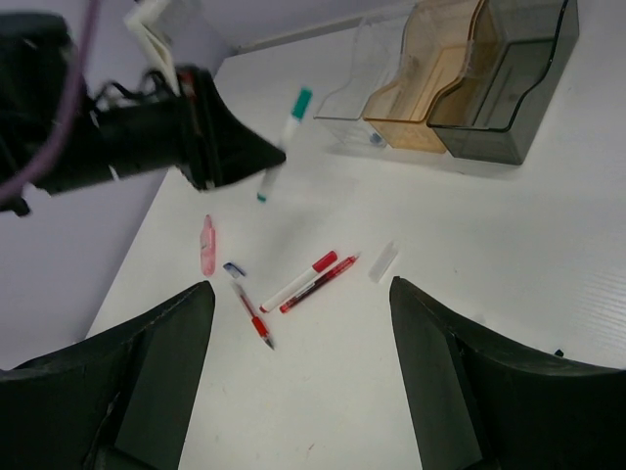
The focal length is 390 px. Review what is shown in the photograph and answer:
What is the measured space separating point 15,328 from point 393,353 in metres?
0.727

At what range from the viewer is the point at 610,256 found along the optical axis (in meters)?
0.291

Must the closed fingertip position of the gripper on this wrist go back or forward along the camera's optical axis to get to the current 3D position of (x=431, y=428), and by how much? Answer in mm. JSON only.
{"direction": "back", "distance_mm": 51}

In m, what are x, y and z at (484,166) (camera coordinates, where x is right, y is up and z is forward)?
(0.169, 0.071, 0.382)

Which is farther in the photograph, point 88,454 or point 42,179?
point 42,179

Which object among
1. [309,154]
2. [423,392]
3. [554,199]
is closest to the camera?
[423,392]

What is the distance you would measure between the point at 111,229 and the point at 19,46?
62.7 centimetres

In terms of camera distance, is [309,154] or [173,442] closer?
[173,442]

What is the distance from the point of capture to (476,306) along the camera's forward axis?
13.26 inches

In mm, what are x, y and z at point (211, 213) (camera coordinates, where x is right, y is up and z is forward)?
(-175, 41, 656)

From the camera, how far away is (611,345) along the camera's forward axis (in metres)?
0.270

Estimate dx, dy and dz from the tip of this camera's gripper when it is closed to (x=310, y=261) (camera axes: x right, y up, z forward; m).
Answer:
(0.000, -0.010, 0.328)

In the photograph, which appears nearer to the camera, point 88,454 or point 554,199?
point 88,454

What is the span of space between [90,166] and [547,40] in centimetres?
44.2

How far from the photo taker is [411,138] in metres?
0.417

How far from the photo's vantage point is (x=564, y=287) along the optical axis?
11.87 inches

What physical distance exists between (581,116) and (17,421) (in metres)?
0.426

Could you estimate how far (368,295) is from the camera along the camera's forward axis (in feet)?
1.343

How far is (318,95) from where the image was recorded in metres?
0.598

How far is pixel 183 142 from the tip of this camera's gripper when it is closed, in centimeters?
21.0

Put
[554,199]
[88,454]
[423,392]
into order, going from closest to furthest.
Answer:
[88,454], [423,392], [554,199]

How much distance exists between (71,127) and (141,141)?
0.046m

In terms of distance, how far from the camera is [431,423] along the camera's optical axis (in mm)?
98

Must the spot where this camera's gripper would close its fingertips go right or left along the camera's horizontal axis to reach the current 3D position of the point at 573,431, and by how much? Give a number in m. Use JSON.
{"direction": "right", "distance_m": 0.038}

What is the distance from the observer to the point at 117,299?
75.0cm

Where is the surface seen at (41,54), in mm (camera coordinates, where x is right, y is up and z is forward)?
(-166, 112, 233)

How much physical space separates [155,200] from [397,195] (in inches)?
22.63
